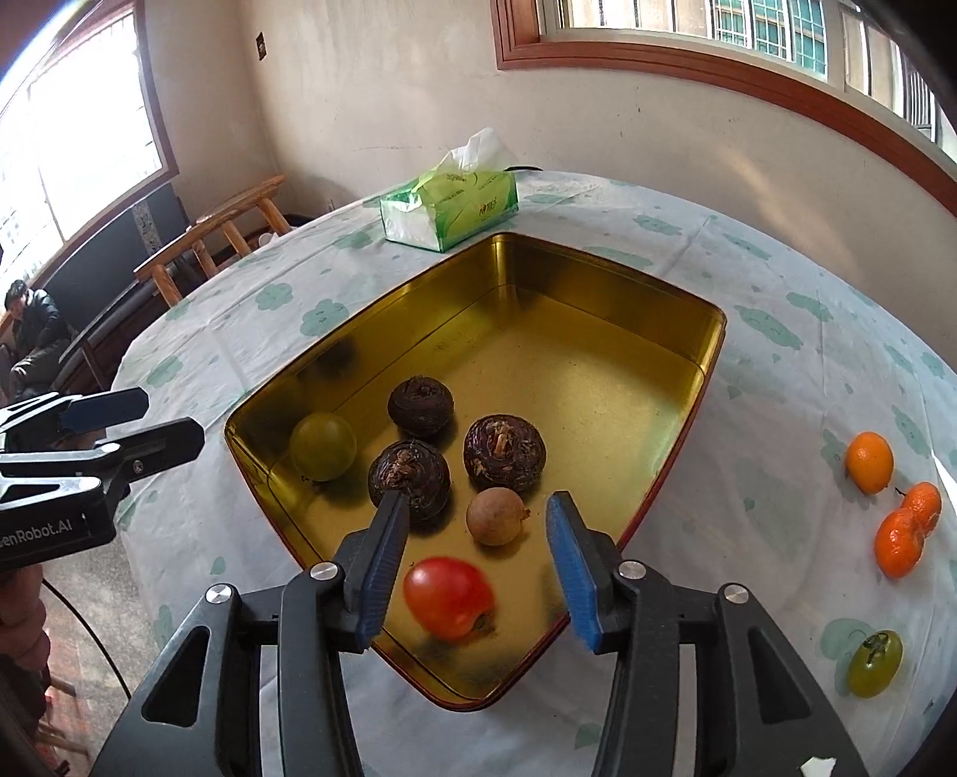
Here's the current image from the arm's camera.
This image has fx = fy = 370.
To reach the green tissue box at (449,207), which is stationary, would the red tomato at (448,595) move closer to the camera or farther from the camera? farther
If the robot picked up the green fruit at (323,446), which way would it have to carry it in the image to reach the red tomato at (448,595), down or up? down
If the gripper picked up the small brown fruit at (497,516), would it bring it closer to the camera or farther from the camera to place it at the gold tin tray at (605,365)? farther
